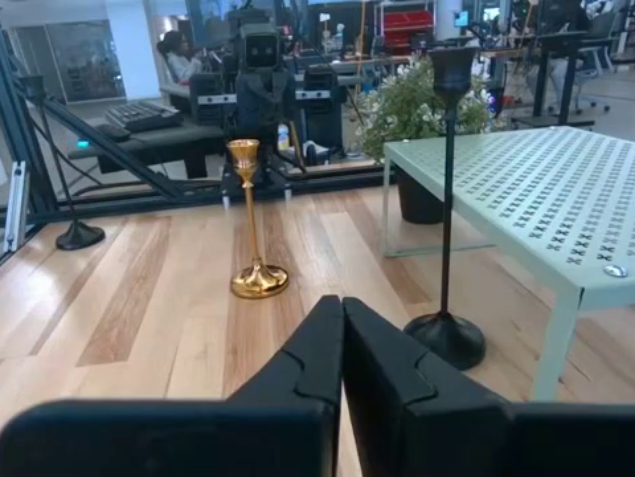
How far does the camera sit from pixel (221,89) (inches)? Close to 21.6 in.
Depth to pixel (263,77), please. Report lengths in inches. It's roughly 20.9 in from the lens.
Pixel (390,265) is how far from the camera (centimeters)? I'd estimate 50.7 cm.
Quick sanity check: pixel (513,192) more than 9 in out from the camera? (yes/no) Yes.
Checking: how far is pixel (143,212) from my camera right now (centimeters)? About 73.0 cm from the camera.
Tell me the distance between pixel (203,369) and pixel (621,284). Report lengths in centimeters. Best guess: 30.0 cm.
